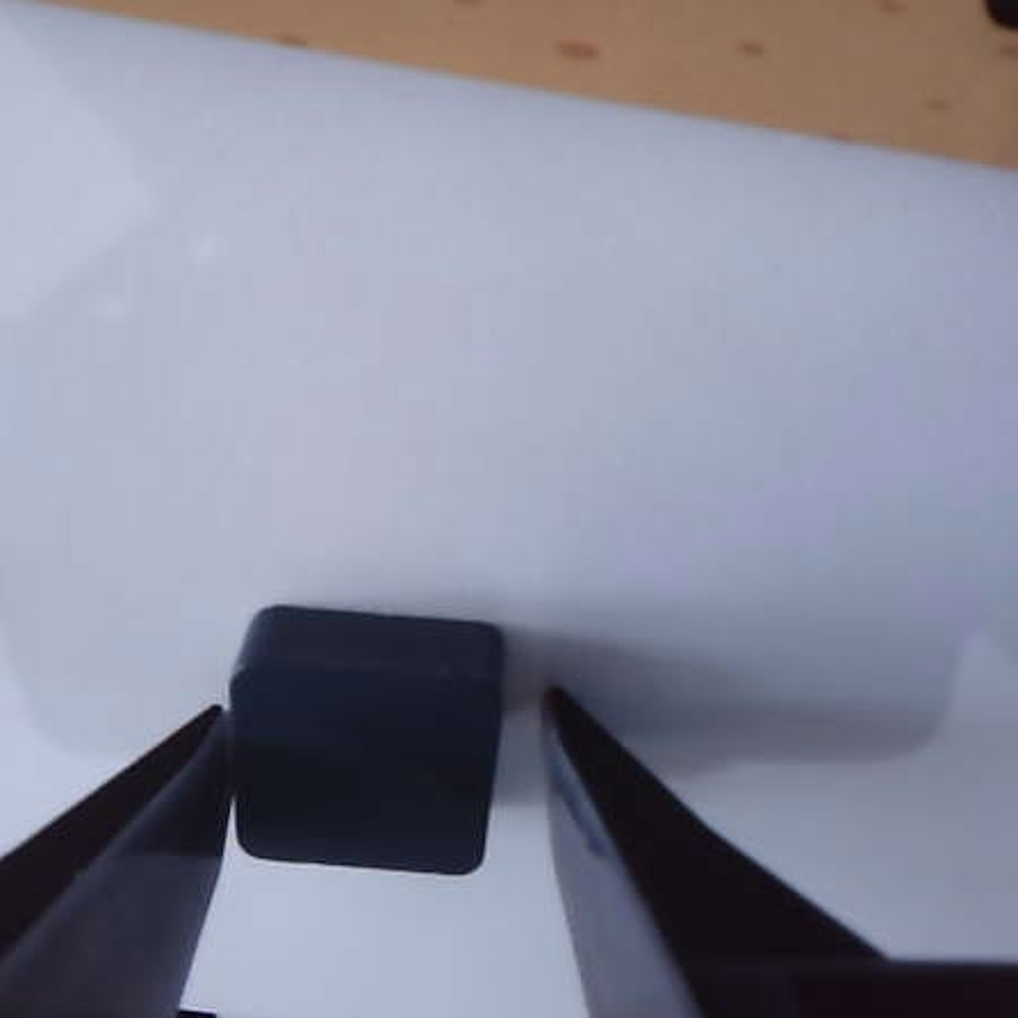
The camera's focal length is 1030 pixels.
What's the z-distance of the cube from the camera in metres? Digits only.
0.114
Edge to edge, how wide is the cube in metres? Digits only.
0.030
